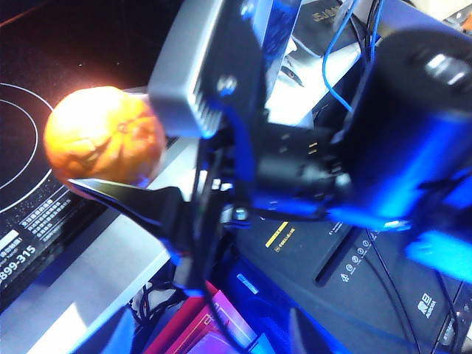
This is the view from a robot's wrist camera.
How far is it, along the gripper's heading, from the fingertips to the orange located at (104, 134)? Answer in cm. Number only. 12.5
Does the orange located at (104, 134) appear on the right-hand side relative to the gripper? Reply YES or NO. NO
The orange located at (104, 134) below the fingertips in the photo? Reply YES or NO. NO
